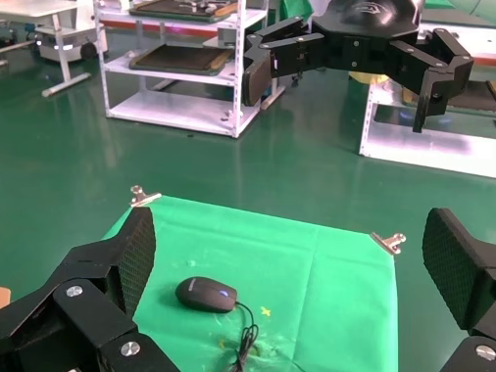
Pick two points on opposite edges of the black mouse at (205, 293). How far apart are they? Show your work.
Real size ≈ 5.1 cm
Endpoints: (202, 311), (209, 279)
Apparent size = √((209 − 202)² + (311 − 279)²) = 33 px
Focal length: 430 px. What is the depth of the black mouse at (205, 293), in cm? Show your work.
Distance = focal length × real size / apparent size = 430 × 5.1 / 33 = 66.5 cm
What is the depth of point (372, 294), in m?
0.75
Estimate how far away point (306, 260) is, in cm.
80.1
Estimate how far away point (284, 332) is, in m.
0.67
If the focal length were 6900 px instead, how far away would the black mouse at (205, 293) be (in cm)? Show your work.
Distance = focal length × real size / apparent size = 6900 × 5.1 / 33 = 1066.4 cm
